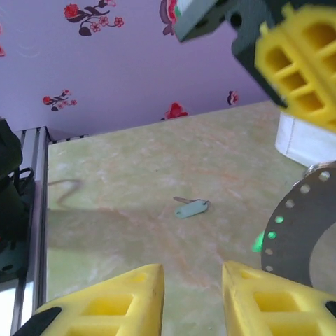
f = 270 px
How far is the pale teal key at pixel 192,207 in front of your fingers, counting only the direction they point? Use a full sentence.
The axial distance from the jaws to the pale teal key at pixel 192,207 is 26.5 centimetres.
